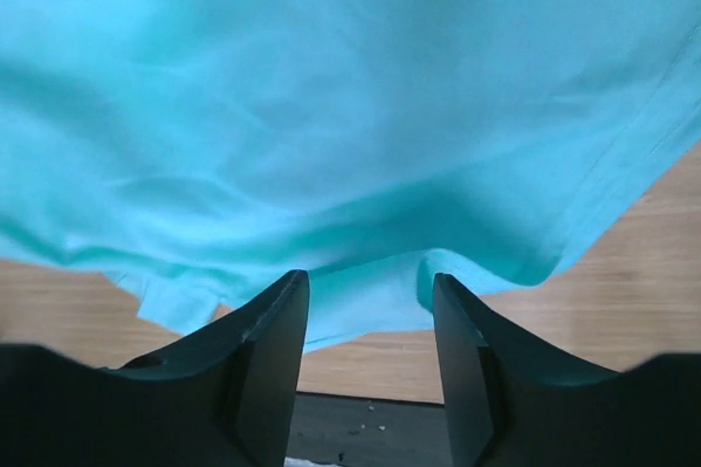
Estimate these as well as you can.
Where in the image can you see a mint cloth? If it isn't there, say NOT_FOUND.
(351, 83)

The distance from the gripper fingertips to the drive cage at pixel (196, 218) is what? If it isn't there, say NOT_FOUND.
NOT_FOUND

